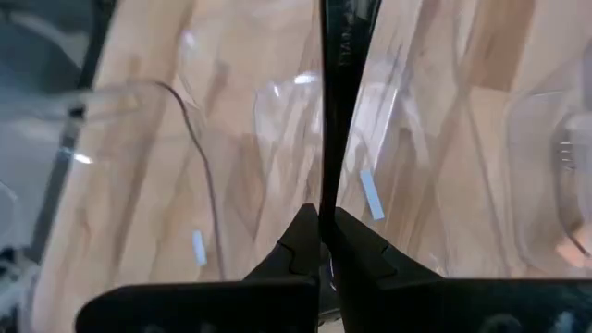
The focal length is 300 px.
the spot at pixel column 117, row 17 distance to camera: 32.7cm
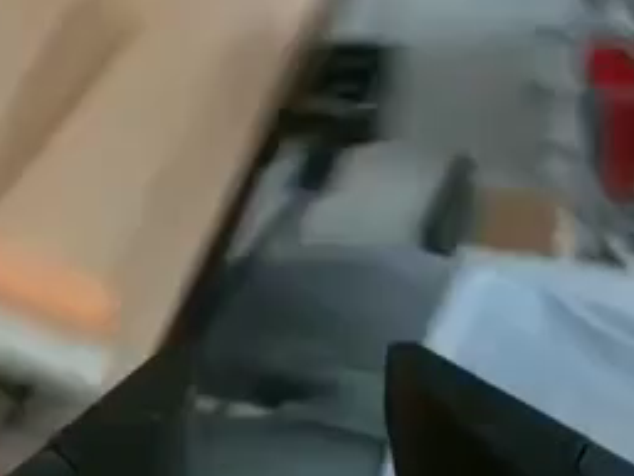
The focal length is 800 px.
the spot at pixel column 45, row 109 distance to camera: 26.9cm
